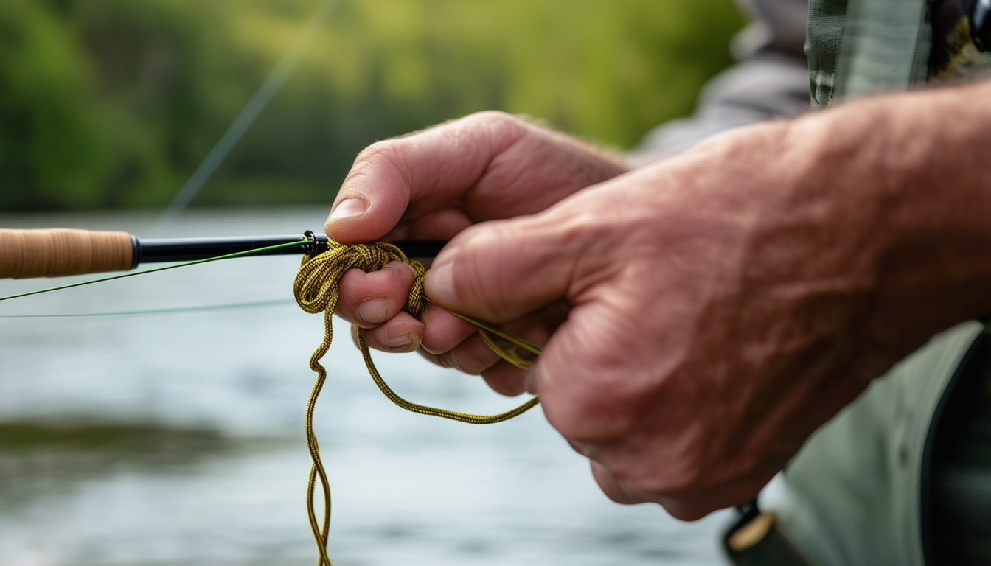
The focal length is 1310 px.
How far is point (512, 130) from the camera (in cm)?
64.4
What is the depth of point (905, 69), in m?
0.54
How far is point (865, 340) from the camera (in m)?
0.46
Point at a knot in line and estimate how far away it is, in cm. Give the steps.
Pixel: (345, 260)
Opposite edges: (296, 279), (424, 267)
Size in the image = sqrt((424 - 296)**2 + (279 - 267)**2) = 129 px
Real size ~ 5.2 cm
Distance from the camera = focal length * real size / size in the image = 1310 * 5.2 / 129 = 52.8 cm
